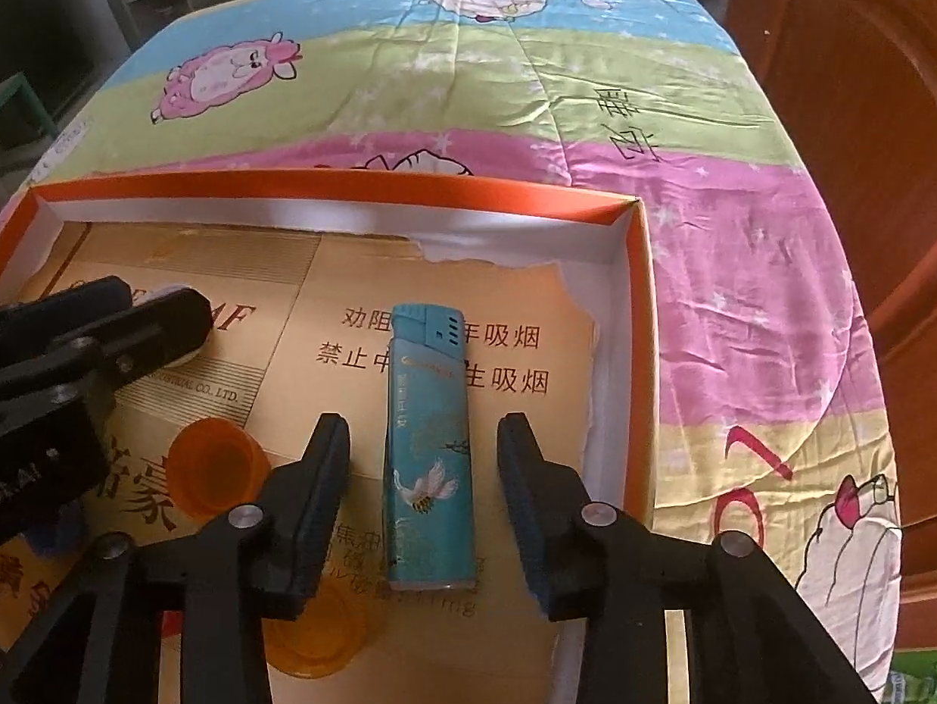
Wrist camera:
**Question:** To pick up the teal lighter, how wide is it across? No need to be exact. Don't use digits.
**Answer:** two centimetres

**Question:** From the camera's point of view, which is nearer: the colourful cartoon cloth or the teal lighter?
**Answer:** the teal lighter

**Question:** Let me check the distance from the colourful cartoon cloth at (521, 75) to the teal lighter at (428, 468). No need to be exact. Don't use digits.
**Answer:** twenty-one centimetres

